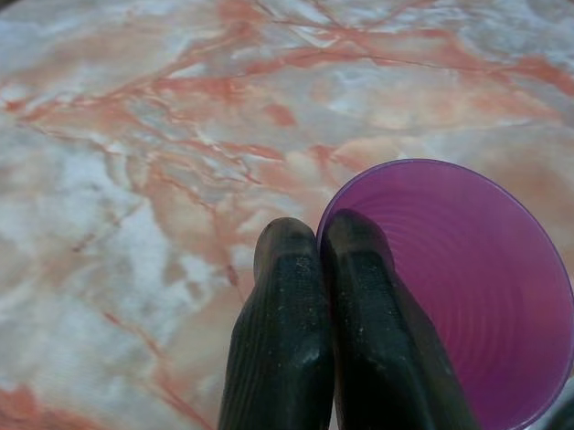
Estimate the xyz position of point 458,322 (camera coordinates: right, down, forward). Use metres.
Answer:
(0.057, 0.036, 0.123)

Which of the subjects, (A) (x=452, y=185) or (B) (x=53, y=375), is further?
(B) (x=53, y=375)

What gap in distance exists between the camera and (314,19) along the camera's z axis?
1.151ft

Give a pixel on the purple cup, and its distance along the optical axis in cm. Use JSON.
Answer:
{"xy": [472, 287], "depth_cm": 12.2}

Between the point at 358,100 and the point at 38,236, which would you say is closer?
the point at 38,236

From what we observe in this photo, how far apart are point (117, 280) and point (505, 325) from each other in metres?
0.17

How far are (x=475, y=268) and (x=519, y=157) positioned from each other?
19.7cm

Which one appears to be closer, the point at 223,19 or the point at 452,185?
the point at 452,185

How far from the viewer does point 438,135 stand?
0.28m

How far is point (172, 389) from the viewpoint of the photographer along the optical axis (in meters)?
0.17

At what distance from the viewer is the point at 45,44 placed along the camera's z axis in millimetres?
292

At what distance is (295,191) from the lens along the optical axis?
23.4 centimetres

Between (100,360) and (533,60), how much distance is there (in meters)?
0.43

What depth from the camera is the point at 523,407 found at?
0.09 meters

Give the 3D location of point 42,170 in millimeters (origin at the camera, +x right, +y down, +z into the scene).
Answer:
(-150, -28, 225)

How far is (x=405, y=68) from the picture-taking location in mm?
320

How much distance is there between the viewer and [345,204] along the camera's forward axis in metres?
0.12

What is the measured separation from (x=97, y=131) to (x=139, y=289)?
4.80 inches
